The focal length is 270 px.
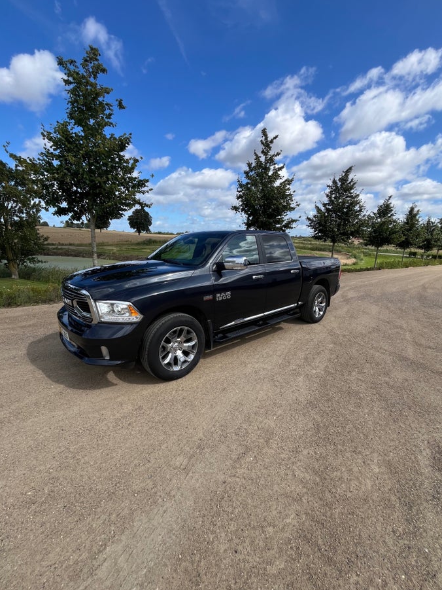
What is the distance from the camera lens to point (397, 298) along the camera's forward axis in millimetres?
9205

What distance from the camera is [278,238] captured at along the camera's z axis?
5.01 m

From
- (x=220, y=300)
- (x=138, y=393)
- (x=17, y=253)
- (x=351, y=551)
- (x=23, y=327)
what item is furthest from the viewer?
(x=17, y=253)

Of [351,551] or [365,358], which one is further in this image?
[365,358]

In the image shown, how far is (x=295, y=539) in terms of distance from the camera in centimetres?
168

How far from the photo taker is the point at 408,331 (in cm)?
569

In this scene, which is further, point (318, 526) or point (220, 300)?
point (220, 300)

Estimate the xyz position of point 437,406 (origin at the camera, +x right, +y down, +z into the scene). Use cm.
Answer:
(244, 126, 308)

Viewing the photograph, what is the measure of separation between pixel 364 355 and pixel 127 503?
389cm

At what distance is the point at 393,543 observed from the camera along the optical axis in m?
1.68

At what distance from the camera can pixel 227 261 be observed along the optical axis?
3.56m

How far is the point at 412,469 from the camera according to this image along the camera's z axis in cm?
223

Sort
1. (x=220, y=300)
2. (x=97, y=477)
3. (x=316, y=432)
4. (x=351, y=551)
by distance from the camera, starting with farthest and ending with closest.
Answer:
(x=220, y=300)
(x=316, y=432)
(x=97, y=477)
(x=351, y=551)

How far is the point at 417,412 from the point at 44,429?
3.80 meters

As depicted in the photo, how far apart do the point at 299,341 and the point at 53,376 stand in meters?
3.80

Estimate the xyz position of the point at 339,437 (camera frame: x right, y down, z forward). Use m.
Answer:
(1.10, 1.33, 2.56)

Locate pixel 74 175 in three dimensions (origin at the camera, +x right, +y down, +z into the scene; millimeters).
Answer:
(-4703, -3820, 8631)

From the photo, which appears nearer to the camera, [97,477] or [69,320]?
[97,477]

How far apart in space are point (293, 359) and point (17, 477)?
3.37 metres

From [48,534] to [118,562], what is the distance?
486mm

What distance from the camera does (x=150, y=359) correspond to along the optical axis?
3.13m

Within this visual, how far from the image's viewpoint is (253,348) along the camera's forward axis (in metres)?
4.49

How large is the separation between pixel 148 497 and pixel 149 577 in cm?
48
